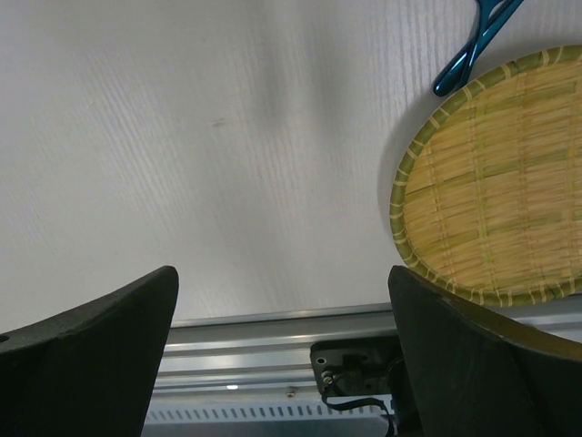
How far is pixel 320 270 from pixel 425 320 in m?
0.18

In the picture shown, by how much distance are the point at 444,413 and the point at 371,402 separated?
28.8 cm

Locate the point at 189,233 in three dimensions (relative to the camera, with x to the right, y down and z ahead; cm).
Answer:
(-8.1, 0.9, 28.4)

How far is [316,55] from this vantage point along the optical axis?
0.688 feet

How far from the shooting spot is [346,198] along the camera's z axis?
0.26 m

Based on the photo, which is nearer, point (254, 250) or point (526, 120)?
point (526, 120)

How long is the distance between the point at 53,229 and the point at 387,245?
27.3 cm

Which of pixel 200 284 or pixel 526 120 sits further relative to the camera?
pixel 200 284

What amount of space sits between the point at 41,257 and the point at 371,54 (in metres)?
0.31

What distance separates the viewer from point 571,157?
0.723ft

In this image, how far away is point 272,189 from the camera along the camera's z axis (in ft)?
0.84

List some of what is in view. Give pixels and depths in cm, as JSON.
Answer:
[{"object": "blue handle", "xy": [477, 41], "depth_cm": 19.8}]

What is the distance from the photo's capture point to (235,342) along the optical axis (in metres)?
0.34

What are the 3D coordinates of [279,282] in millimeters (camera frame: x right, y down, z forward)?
(-10, 52, 302)

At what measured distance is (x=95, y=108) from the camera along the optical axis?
23.8cm

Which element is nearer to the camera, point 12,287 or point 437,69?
point 437,69

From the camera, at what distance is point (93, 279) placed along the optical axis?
318 millimetres

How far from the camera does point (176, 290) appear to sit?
0.489 ft
